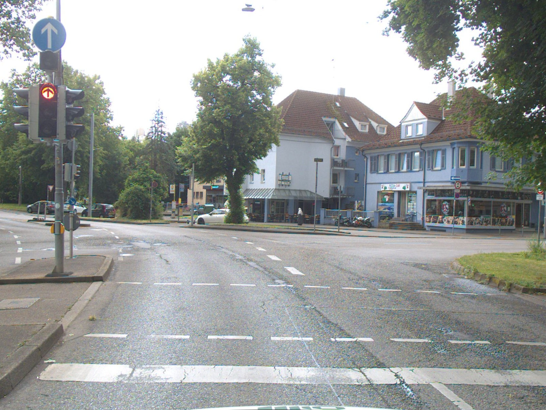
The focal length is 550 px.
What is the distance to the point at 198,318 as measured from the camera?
7.28 m

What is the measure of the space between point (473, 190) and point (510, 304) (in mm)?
36628

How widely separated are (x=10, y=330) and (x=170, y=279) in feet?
16.9

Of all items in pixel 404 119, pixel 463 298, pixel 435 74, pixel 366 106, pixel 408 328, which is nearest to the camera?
pixel 408 328

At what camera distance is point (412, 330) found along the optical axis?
7.04 m

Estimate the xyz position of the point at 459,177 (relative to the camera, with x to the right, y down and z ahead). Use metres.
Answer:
(13.99, -1.97, 41.32)

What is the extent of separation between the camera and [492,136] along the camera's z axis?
14966 millimetres

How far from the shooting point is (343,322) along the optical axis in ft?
23.7

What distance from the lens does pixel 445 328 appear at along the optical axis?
7.22 meters

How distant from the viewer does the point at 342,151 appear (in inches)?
2387

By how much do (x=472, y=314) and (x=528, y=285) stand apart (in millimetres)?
3053

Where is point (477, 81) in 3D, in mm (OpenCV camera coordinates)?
(6219, -3575, 16759)

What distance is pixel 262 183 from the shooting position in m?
59.1

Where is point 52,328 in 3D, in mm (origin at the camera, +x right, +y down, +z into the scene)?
(-2364, 1260, 5910)

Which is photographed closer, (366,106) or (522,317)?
(522,317)

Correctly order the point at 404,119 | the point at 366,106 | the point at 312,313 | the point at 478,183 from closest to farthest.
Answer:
the point at 312,313, the point at 478,183, the point at 404,119, the point at 366,106

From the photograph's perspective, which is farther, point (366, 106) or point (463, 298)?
point (366, 106)

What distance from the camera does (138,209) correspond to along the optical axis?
4313cm

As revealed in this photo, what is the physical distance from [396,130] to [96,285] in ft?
156

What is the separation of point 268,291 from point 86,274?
355 centimetres

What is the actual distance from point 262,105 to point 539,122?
22.2 metres

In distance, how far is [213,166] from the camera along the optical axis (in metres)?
36.9

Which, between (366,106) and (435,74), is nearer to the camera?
(435,74)
